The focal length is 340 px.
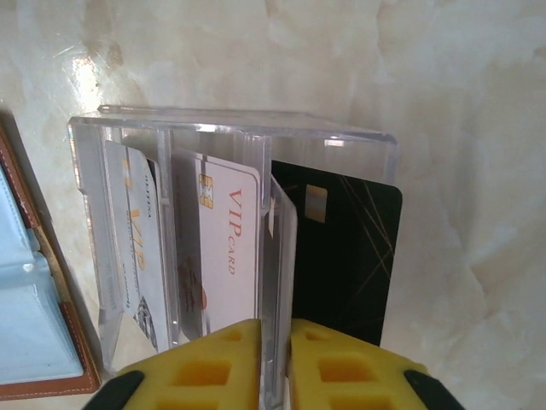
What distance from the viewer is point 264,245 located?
0.101m

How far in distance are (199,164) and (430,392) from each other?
0.303 feet

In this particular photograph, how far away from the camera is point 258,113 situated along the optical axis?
0.479 feet

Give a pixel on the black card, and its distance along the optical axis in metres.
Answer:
(345, 257), 0.097 metres

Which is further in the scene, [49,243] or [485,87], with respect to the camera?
[49,243]

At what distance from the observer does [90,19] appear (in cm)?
13.9

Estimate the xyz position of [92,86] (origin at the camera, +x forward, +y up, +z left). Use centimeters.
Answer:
(14.8, 5.4, 8.0)

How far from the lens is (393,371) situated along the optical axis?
0.063 meters

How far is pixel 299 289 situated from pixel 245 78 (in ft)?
0.297

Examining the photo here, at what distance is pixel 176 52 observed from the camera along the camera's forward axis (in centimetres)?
14.1

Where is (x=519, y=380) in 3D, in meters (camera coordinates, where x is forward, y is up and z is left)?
(0.179, -0.092, -0.132)

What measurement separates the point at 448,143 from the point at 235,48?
0.326ft

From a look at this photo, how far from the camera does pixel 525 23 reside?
0.420 feet

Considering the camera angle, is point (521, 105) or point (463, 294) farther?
point (463, 294)

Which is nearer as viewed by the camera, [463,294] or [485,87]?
[485,87]

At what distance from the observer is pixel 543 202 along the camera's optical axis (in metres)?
0.149

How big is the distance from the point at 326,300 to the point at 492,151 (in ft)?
0.338

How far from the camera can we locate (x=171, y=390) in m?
0.058
